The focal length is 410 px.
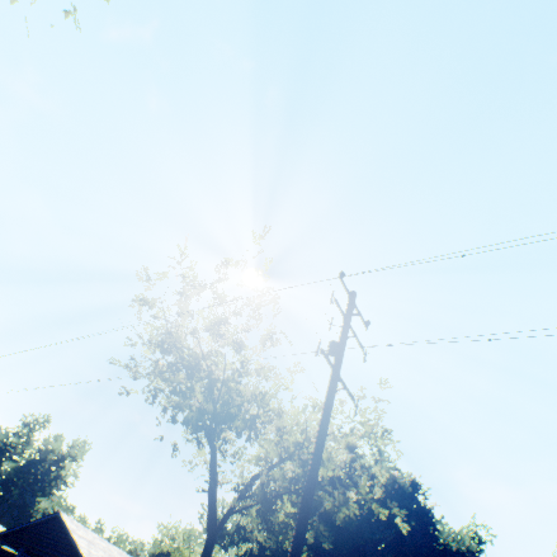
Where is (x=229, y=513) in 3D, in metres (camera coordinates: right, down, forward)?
(-2.33, 10.68, 17.52)

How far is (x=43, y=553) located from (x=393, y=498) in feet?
107

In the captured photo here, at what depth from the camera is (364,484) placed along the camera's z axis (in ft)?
58.3

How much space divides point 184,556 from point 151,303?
240 ft

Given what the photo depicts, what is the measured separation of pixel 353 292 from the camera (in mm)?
12022

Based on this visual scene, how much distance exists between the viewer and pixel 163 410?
70.9ft

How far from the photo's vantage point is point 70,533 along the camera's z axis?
19.7 meters

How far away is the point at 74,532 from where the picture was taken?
20097 millimetres

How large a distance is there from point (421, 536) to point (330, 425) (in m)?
28.1

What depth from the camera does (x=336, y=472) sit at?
782 inches

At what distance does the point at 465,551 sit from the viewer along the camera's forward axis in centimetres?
3914

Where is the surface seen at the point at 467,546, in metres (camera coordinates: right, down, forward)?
(17.71, 25.75, 39.33)

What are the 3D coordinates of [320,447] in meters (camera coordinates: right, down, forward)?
(0.82, 3.60, 8.49)

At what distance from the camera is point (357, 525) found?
3891 cm

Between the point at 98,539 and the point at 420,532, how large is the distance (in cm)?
3233

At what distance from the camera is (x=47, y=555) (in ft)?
65.8

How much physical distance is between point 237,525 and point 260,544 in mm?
4628
